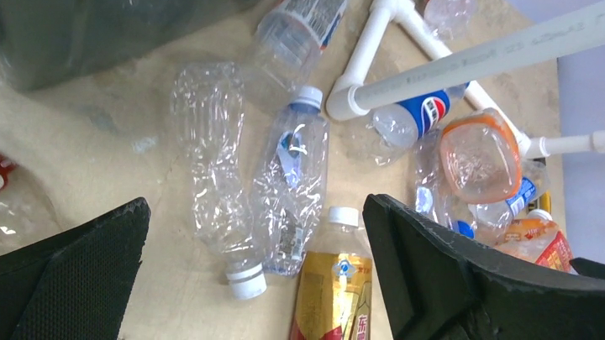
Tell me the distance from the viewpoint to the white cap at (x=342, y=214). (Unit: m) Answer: Somewhere near 0.350 meters.
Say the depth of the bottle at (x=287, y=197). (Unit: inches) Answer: Approximately 13.3 inches.
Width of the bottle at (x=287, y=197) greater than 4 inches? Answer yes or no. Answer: no
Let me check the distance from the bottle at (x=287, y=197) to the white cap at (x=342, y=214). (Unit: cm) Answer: Close to 5.8 centimeters.
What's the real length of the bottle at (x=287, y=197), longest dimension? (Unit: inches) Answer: Roughly 7.0 inches at its longest.
